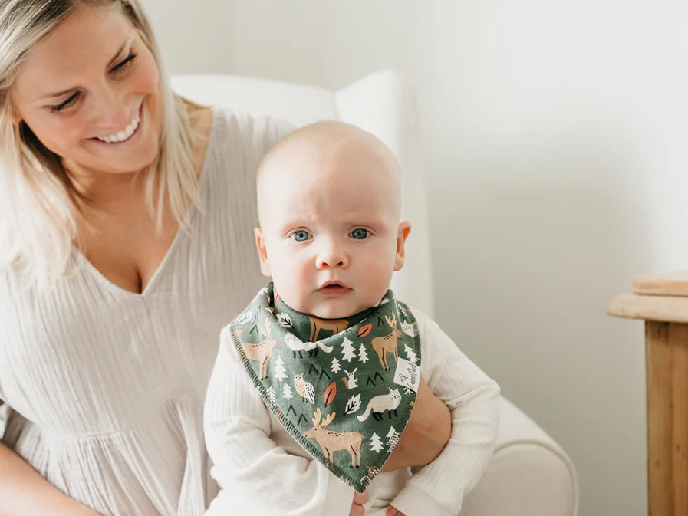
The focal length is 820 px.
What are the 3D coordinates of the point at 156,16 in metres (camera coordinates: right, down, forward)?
(-0.44, -0.57, 1.93)

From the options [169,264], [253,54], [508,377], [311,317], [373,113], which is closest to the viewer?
[311,317]

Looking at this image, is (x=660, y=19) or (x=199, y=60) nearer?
(x=660, y=19)

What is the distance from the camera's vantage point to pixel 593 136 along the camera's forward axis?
4.93ft

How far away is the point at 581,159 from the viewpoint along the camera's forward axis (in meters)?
1.53

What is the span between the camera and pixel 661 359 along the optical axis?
1042 mm

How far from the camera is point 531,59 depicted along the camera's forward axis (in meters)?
1.56

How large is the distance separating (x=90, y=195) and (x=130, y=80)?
0.22 meters

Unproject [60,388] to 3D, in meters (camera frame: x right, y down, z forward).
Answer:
(-0.39, 0.18, 1.11)

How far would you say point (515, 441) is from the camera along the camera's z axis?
3.40 ft

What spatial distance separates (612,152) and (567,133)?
10cm

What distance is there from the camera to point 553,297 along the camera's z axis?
5.26 feet

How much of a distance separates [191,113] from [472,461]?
677 millimetres

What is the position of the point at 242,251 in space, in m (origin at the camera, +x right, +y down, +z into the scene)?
(-0.14, -0.01, 1.17)

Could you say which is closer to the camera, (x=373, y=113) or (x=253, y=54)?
(x=373, y=113)

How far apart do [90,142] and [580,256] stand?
930 millimetres

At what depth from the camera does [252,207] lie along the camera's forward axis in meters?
1.18

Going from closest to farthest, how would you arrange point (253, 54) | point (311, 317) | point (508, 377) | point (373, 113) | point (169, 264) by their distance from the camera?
1. point (311, 317)
2. point (169, 264)
3. point (373, 113)
4. point (508, 377)
5. point (253, 54)

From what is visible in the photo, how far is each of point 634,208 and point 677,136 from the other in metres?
0.14

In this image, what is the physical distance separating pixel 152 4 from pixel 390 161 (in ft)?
3.97

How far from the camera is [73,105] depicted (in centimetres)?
101

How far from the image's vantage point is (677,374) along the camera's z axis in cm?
103

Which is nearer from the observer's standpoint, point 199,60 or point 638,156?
point 638,156
